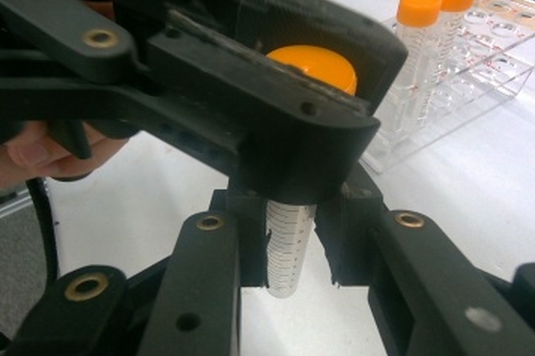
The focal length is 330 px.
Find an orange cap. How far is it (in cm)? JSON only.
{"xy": [322, 63], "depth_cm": 8.2}
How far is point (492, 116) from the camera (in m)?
0.275
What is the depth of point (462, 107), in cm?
28.2
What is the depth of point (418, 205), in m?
0.231
